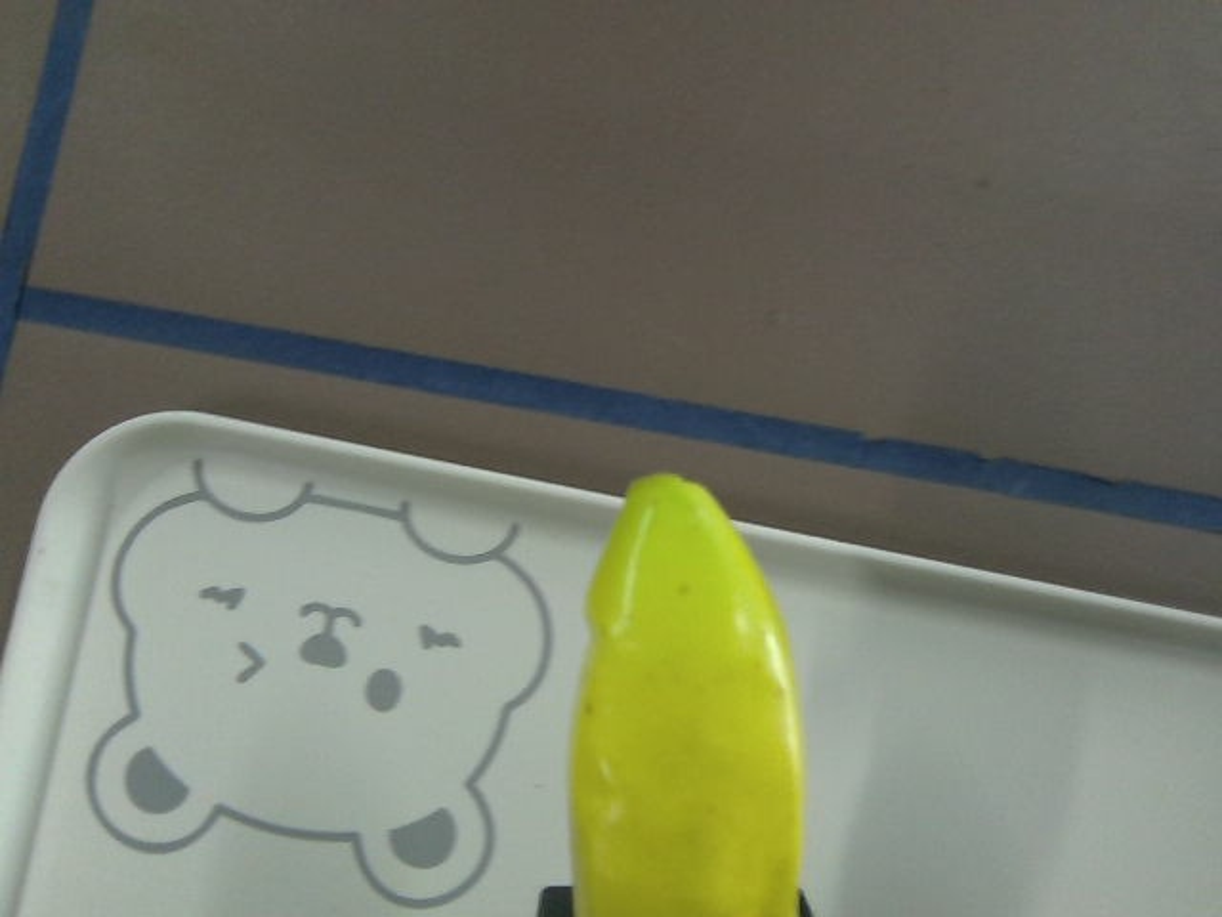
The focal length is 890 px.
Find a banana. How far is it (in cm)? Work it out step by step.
Location: (684, 765)
Edge pixels: (579, 696), (795, 696)
Size in pixels = 795 − 579 = 216 px
Actual size ≈ 3.1 cm
Depth = focal length × actual size / size in pixels = 890 × 3.1 / 216 = 12.8 cm
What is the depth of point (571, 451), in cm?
23.6
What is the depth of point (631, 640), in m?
0.127
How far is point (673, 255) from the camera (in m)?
0.243
